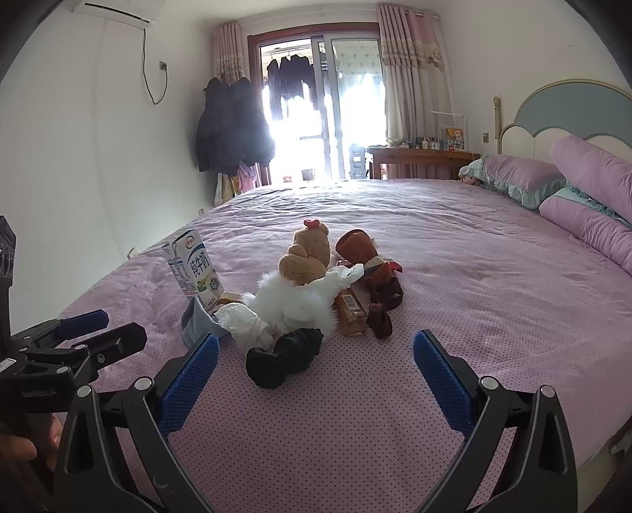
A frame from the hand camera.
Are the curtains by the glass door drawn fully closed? No, they're open.
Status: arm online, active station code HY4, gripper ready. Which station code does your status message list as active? Station code HY4
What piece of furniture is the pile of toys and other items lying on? Bed
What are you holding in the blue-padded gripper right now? The gripper isn't holding anything.
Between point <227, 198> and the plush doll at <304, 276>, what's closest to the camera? plush doll at <304, 276>
